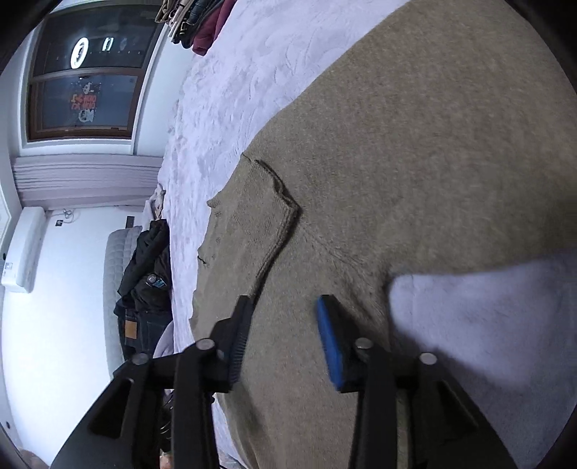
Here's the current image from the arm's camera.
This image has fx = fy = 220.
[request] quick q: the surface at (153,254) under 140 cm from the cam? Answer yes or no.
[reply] yes
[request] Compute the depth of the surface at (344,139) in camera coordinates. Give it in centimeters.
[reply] 11.5 cm
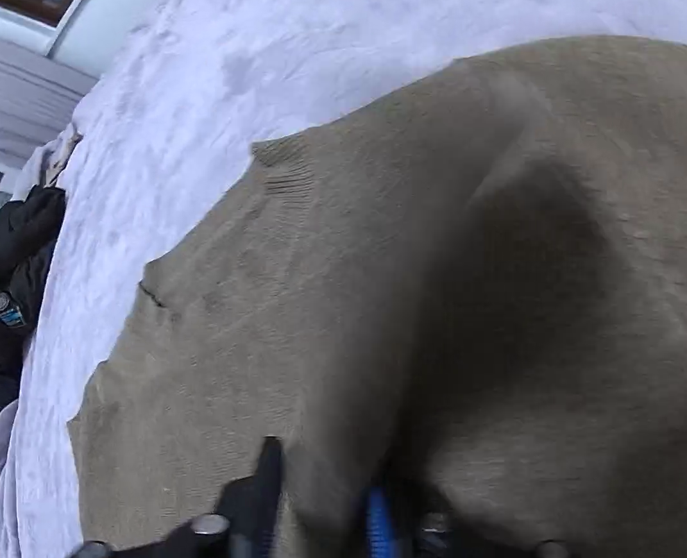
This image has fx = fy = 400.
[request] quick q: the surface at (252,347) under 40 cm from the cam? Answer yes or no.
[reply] yes
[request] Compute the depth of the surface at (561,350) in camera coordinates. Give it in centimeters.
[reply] 8.8 cm
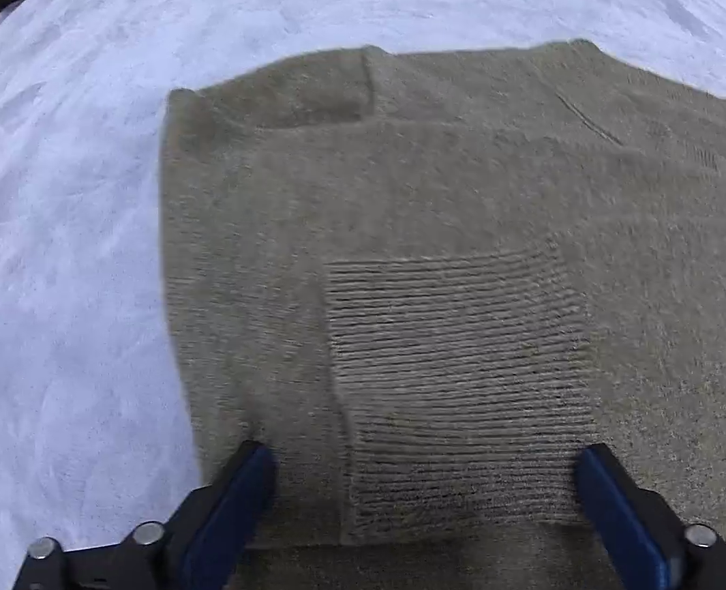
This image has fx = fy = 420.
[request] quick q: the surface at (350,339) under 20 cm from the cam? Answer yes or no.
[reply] yes
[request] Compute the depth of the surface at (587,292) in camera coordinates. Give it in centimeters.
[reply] 12.2 cm
